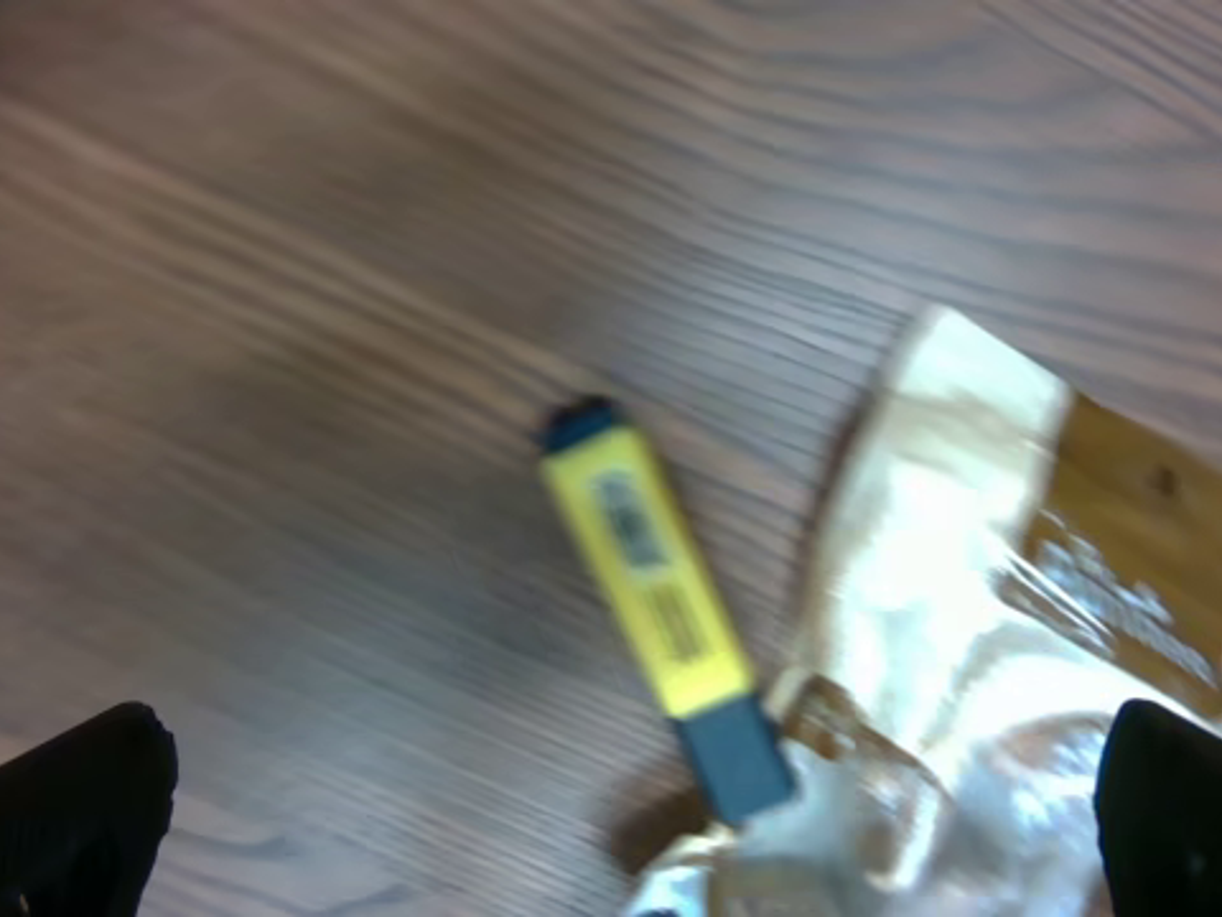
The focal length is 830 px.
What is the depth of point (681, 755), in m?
0.239
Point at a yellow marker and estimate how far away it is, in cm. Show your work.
Pixel: (602, 469)
Opposite edges: (625, 628), (712, 586)
Size in pixels = √((712 - 625)² + (628 - 586)²) = 97 px
Real size ≈ 2.5 cm
Depth = focal length · real size / size in pixels = 830 · 2.5 / 97 = 21.4 cm
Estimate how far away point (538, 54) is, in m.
0.204
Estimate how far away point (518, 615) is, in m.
0.230
